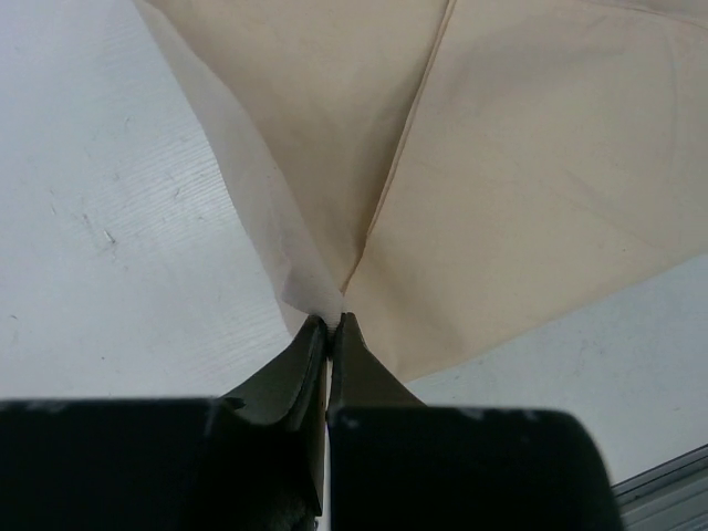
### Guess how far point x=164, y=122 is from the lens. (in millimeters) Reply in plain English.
Point x=164, y=122 has a depth from the camera of 304 mm.

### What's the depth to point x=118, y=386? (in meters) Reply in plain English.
Measured from the camera, point x=118, y=386 is 0.347 m away.

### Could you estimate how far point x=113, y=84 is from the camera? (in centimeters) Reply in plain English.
Point x=113, y=84 lies at roughly 29.4 cm from the camera.

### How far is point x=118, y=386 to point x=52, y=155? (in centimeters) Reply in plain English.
A straight line from point x=118, y=386 to point x=52, y=155 would be 18.1 cm long.

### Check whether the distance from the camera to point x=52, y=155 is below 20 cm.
no

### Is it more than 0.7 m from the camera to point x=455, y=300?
no

